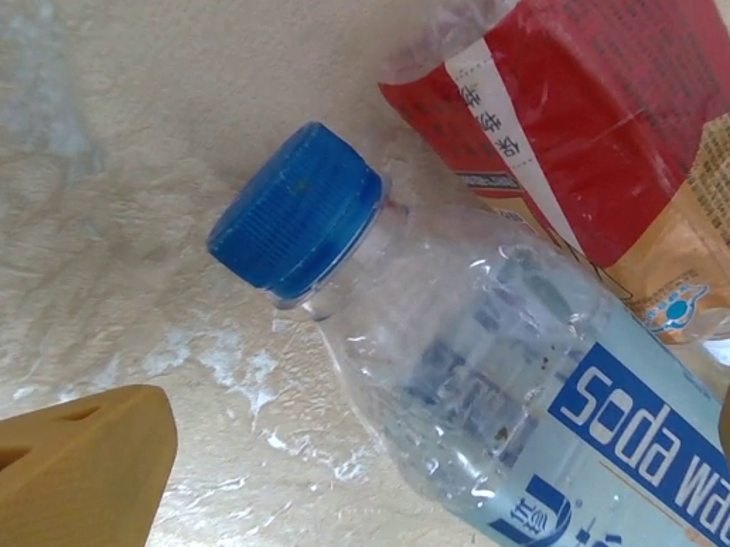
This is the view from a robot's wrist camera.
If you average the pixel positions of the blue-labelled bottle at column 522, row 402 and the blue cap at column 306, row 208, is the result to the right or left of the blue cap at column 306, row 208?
right
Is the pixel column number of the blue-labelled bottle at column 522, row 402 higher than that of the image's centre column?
yes
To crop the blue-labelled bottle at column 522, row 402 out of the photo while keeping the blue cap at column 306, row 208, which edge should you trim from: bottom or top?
bottom
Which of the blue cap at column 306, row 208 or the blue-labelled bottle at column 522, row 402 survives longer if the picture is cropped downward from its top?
the blue-labelled bottle
